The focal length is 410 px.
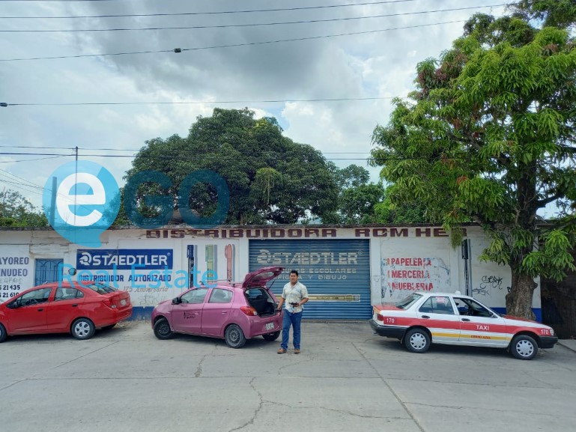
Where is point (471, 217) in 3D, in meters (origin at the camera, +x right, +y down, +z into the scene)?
(5.08, 0.04, 11.47)

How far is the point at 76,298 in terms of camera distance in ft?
35.6

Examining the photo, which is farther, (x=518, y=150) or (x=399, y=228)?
(x=399, y=228)

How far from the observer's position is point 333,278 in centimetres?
1436

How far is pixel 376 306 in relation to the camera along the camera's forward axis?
10.7m

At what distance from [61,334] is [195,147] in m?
14.4

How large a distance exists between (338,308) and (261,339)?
4.31 metres

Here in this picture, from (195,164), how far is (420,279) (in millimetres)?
14417

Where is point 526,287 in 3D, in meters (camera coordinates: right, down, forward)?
(6.42, 1.91, 11.13)

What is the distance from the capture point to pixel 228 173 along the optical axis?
2297cm

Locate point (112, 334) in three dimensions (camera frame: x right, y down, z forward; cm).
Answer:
(-494, 333, 1164)

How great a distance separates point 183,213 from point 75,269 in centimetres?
569

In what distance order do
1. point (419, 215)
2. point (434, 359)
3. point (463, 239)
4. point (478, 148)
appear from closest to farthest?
point (434, 359) < point (478, 148) < point (463, 239) < point (419, 215)

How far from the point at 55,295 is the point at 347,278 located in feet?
29.1

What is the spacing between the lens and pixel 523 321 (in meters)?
9.54

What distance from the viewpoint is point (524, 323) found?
949 centimetres

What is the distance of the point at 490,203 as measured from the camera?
32.9ft

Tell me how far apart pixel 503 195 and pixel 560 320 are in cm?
634

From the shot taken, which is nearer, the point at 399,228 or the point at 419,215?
the point at 399,228

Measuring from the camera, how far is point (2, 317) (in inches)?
418

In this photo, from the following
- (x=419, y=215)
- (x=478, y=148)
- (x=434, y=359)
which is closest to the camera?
(x=434, y=359)

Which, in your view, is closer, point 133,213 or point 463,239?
point 463,239

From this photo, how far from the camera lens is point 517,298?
11219 millimetres
